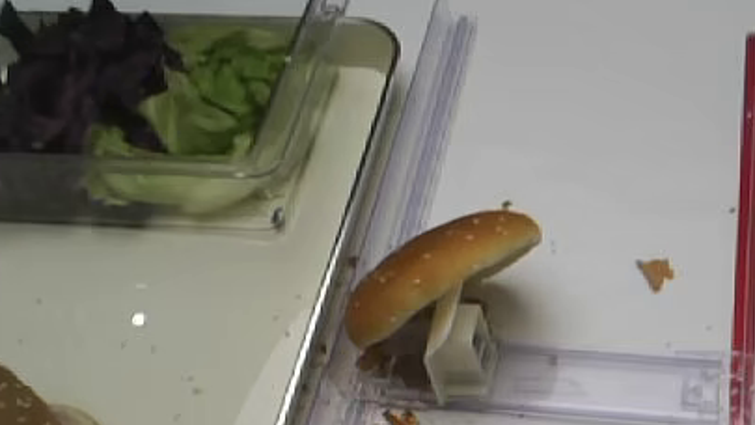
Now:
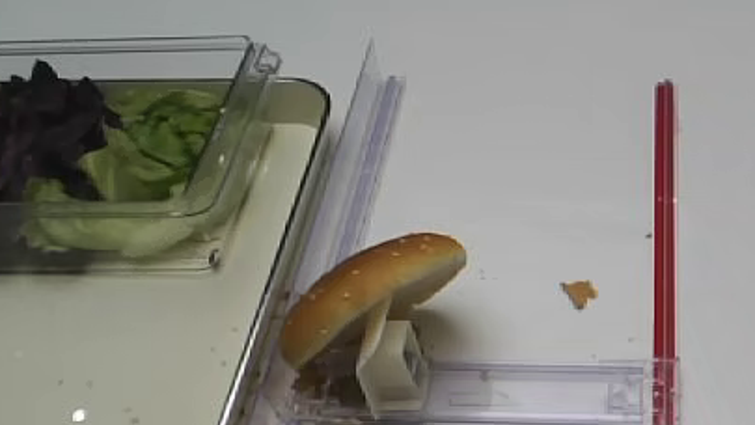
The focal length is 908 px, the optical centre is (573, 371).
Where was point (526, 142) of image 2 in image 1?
[604, 98]
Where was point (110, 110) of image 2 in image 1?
[171, 49]
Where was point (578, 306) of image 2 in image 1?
[654, 287]
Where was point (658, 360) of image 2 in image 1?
[737, 354]
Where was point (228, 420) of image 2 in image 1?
[292, 397]
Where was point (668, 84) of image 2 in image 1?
out of view
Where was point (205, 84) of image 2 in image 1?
[268, 22]
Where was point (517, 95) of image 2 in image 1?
[596, 44]
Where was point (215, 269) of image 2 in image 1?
[278, 229]
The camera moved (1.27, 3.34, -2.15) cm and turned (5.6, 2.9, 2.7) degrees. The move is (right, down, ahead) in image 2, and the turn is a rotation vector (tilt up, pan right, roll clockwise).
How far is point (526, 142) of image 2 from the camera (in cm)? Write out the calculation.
Match in image 1: (604, 98)
Lens distortion: small
Without the rotation = (604, 98) rotated by (-5.6, -2.9, -2.7) degrees = (547, 192)
Shift in y = 192 - 142 = 50 px
Pixels from centre = 192 - 371 = -179 px
Depth = (focal length * move down - pixels from centre * move ahead) / shift = (908 * 3.34 - (-179) * (-2.15)) / 50 = (3032.72 - 384.85) / 50 = 2647.87 / 50 = 53.0 cm
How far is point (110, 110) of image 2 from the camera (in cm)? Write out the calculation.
Match in image 1: (171, 49)
Lens distortion: small
Without the rotation = (171, 49) rotated by (-5.6, -2.9, -2.7) degrees = (114, 159)
Shift in y = 159 - 110 = 49 px
Pixels from centre = 159 - 371 = -212 px
Depth = (focal length * move down - pixels from centre * move ahead) / shift = (908 * 3.34 - (-212) * (-2.15)) / 49 = (3032.72 - 455.8) / 49 = 2576.92 / 49 = 52.6 cm
